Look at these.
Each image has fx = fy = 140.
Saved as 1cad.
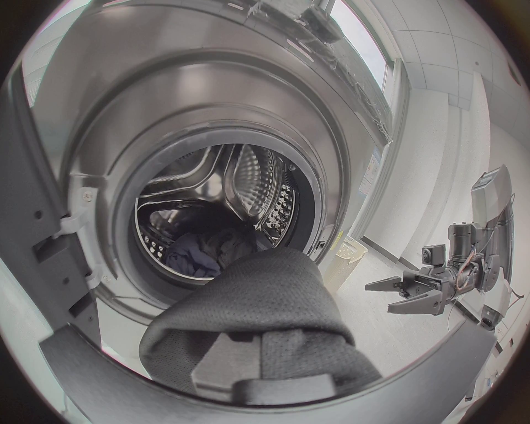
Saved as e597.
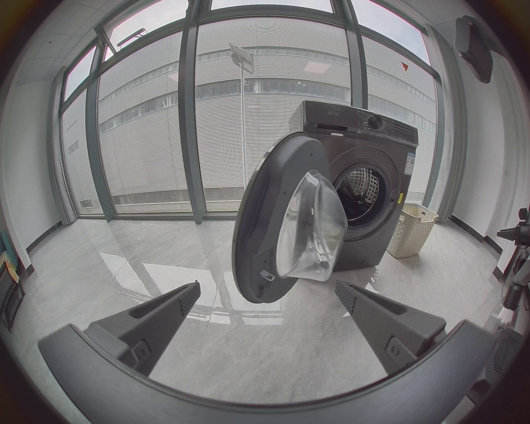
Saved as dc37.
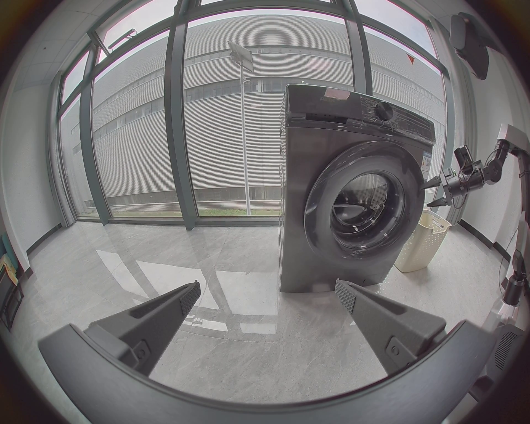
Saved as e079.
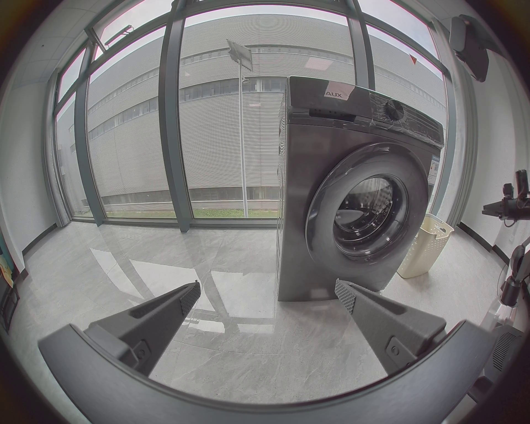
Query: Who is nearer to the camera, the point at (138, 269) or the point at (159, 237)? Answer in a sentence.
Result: Comparing the point at (138, 269) and the point at (159, 237), the smaller distance from the camera belongs to the point at (138, 269).
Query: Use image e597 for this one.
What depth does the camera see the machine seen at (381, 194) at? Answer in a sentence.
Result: The camera's distance to the machine seen at (381, 194) comes out to 59.1 cm.
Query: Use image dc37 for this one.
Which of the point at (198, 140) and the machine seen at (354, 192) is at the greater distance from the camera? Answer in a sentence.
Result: Of the point at (198, 140) and the machine seen at (354, 192), the one farther from the camera is the point at (198, 140).
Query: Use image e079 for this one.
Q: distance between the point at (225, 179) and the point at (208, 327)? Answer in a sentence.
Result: In the real scene, the point at (225, 179) and the point at (208, 327) are separated by 101.0 cm, point to point.
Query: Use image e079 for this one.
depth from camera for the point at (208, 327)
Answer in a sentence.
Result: The image puts the point at (208, 327) at a depth of 49.4 cm.
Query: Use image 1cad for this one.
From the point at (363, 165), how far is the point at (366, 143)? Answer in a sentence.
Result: Measured point to point, the point at (363, 165) and the point at (366, 143) are 4.6 cm apart.
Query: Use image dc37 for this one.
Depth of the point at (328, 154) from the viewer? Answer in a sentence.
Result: In camera coordinates, the point at (328, 154) has a depth of 37.8 cm.
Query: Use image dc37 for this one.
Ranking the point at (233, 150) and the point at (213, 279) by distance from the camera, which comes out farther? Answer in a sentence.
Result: Of the point at (233, 150) and the point at (213, 279), the camera is farther from the point at (233, 150).
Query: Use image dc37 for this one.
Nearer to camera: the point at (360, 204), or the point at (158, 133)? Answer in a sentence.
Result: Of the point at (360, 204) and the point at (158, 133), the lower depth value goes to the point at (360, 204).
